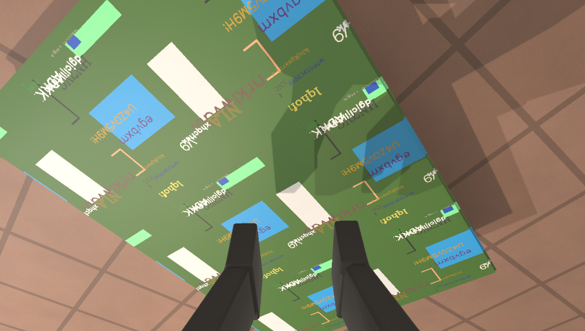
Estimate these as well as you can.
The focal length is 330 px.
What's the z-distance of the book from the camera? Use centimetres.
11.9
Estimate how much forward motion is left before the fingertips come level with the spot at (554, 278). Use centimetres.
5.2
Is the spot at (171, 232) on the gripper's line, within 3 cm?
no
